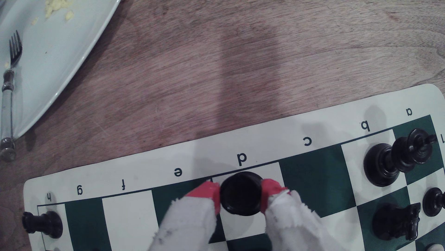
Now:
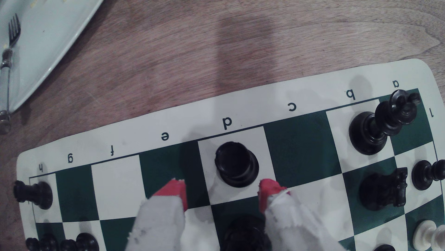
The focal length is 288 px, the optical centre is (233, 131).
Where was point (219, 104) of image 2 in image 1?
[233, 138]
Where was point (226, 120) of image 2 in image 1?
[241, 156]
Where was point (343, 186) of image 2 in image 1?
[357, 218]
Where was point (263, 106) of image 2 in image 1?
[278, 141]
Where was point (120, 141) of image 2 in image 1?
[132, 175]
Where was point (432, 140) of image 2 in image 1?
[442, 166]
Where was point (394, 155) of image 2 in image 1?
[406, 184]
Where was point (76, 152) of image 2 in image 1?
[86, 184]
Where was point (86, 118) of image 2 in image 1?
[95, 150]
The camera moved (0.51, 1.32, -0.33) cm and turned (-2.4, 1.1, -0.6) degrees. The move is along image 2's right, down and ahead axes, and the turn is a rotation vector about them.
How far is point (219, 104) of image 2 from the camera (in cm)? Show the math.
In image 1: (233, 138)
Lens distortion: small
With the camera's turn undone = (233, 138) rotated by (2.4, -1.1, 0.6) degrees = (227, 126)
Shift in y = 126 − 104 = 22 px
Pixels from centre = 126 − 131 = -5 px
Depth = (focal length × move down − pixels from centre × move ahead) ÷ shift = (288 × 1.32 − (-5) × (-0.33)) ÷ 22 = (380.16 − 1.65) ÷ 22 = 378.51 ÷ 22 = 17.2 cm
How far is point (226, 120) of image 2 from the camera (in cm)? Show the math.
In image 1: (241, 156)
Lens distortion: small
With the camera's turn undone = (241, 156) rotated by (2.4, -1.1, 0.6) degrees = (235, 144)
Shift in y = 144 − 120 = 24 px
Pixels from centre = 144 − 131 = 13 px
Depth = (focal length × move down − pixels from centre × move ahead) ÷ shift = (288 × 1.32 − 13 × (-0.33)) ÷ 24 = (380.16 − (-4.29)) ÷ 24 = 384.45 ÷ 24 = 16.0 cm
